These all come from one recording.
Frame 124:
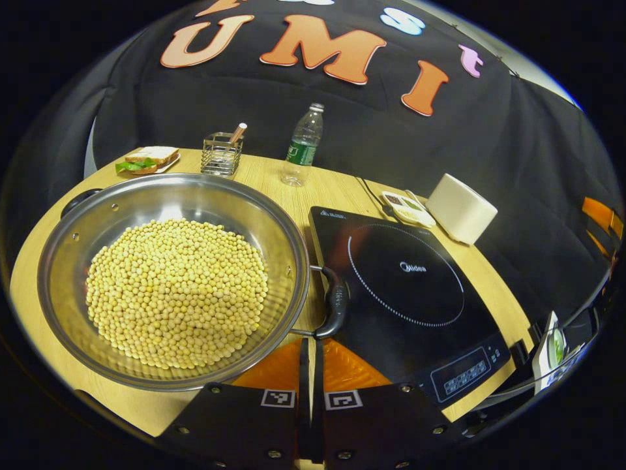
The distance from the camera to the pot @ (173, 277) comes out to 18.5 cm.
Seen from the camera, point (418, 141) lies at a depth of 68.4 cm.
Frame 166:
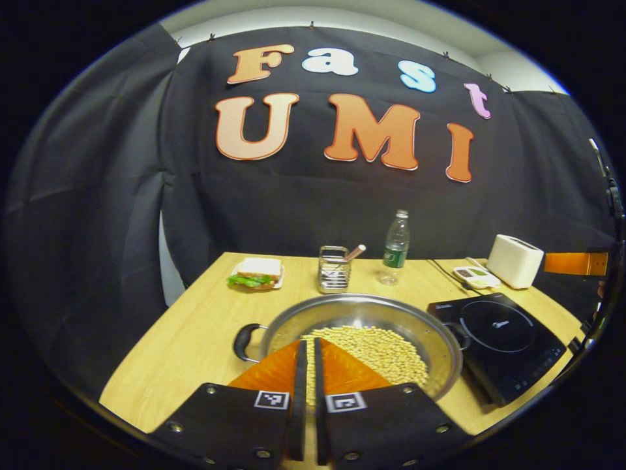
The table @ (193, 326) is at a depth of 31.1 cm.
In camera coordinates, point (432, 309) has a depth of 34.0 cm.
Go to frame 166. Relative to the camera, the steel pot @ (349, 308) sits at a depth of 34.2 cm.
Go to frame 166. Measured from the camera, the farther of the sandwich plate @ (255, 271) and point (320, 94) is point (320, 94).
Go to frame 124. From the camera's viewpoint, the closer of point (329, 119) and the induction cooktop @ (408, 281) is the induction cooktop @ (408, 281).
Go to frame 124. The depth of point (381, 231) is 31.2 cm.
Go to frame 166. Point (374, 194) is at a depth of 75.1 cm.
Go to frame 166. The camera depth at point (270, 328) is 25.5 cm.
